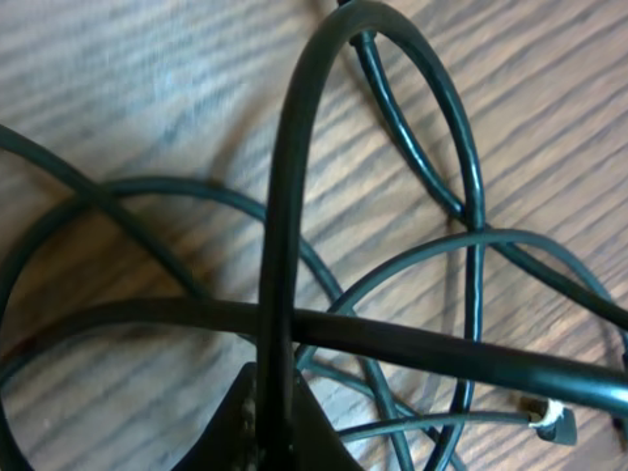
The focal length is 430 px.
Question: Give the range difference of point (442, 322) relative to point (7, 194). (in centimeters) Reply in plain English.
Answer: Point (442, 322) sits deeper in the scene than point (7, 194), by 4.7 cm.

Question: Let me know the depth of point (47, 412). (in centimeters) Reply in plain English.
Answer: In this image, the depth of point (47, 412) is roughly 10.1 cm.

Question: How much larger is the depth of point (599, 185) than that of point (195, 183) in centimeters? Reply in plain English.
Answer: The additional distance from the camera to point (599, 185), beyond point (195, 183), is 5.0 cm.

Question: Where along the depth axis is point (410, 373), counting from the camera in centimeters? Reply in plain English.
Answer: The depth of point (410, 373) is 13.8 cm.

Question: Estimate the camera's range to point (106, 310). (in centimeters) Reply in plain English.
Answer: The estimated depth of point (106, 310) from the camera is 10.0 cm.

